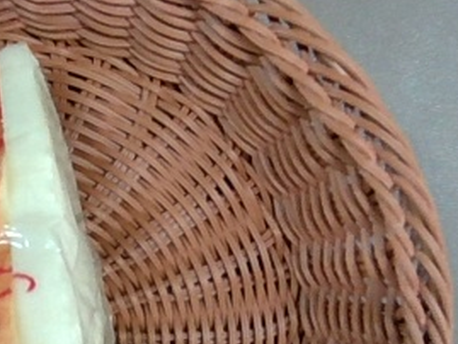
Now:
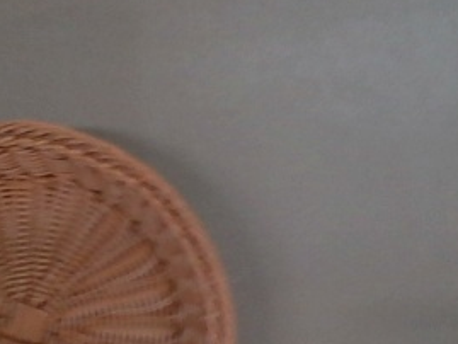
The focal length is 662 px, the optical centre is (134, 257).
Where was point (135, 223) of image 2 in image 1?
[289, 248]
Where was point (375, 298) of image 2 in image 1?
out of view
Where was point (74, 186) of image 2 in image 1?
[211, 128]
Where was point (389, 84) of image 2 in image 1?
out of view
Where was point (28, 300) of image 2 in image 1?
hidden
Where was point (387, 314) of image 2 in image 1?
out of view
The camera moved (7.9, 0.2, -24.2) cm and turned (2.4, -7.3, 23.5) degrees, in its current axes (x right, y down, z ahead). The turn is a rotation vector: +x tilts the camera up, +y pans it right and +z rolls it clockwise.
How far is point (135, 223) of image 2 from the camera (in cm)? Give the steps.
In image 1: (289, 248)
Lens distortion: small
Corrected for the turn = (289, 248) rotated by (-2.4, 7.3, -23.5) degrees = (367, 194)
Disparity in x = 367 - 135 = 232 px
Pixels from centre = 367 - 134 = 233 px
Depth = (focal length × move right - pixels from centre × move ahead) / disparity = (662 × 7.9 - 233 × (-24.2)) / 232 = (5229.8 - (-5638.6)) / 232 = 10868.4 / 232 = 46.8 cm
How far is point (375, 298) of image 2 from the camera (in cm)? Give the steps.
In image 1: out of view, so can't triangulate
Depth by eye ≈ 48.7 cm
